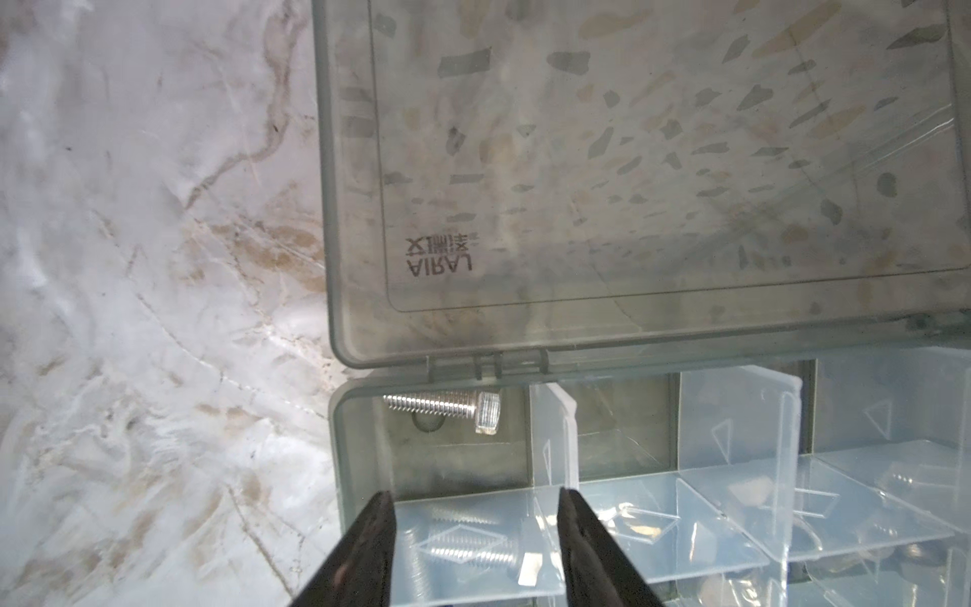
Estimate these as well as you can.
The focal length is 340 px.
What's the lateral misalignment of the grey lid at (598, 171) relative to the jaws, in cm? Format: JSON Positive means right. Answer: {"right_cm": 5.7}
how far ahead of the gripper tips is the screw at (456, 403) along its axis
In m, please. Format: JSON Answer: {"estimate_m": 0.066}
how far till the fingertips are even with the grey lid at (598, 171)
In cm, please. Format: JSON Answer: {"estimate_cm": 10.8}
